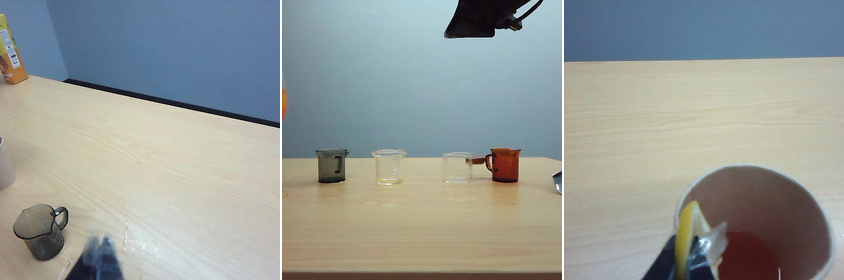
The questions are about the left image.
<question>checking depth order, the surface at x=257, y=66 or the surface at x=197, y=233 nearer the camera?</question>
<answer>surface at x=197, y=233</answer>
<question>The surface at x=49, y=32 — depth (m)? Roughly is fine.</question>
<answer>2.4</answer>
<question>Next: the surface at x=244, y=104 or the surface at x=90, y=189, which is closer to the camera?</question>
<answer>surface at x=90, y=189</answer>
